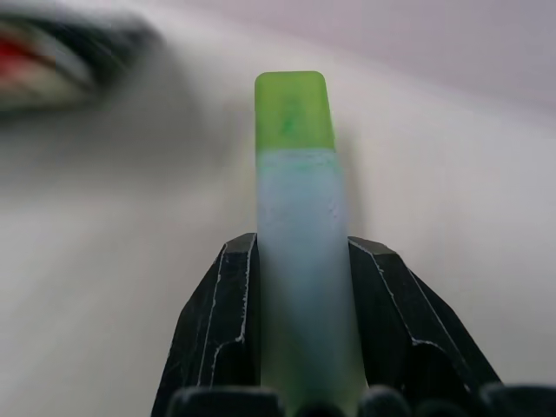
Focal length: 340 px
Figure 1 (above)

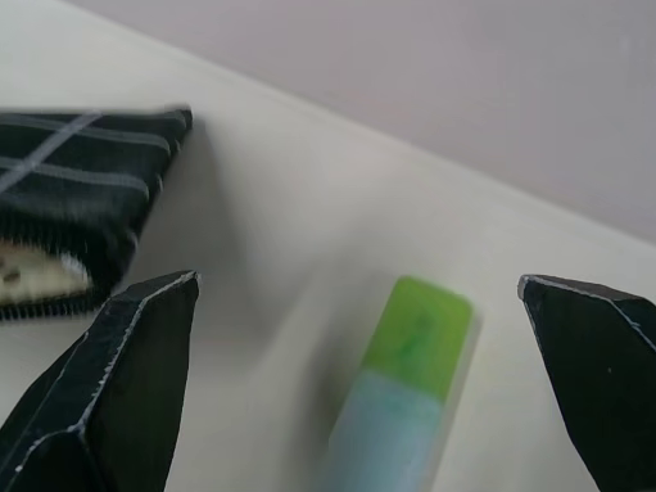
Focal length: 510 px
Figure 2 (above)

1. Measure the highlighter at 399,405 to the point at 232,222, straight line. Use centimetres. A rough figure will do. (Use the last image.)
Around 9 cm, point to point.
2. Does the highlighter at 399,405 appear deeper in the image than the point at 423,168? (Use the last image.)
No.
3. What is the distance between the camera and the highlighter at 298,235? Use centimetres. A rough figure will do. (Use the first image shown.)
I'd say 8 cm.
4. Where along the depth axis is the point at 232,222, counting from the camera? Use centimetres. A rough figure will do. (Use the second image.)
It's roughly 19 cm from the lens.
